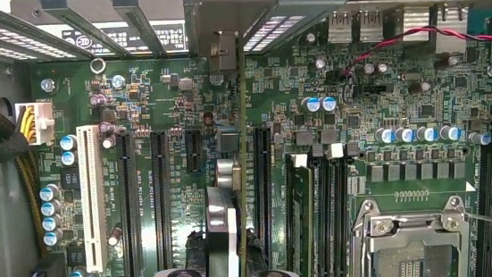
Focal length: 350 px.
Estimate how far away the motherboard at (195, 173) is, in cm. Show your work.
Actual span: about 27.6 cm
Opposite edges: (39, 166), (481, 186)
Apparent span = sqrt((481 - 39)^2 + (186 - 166)^2) = 442 px
Depth = focal length * actual span / apparent span = 350 * 27.6 / 442 = 21.9 cm
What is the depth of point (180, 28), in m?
0.140
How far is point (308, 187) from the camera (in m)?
0.192
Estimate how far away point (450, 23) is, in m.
0.182
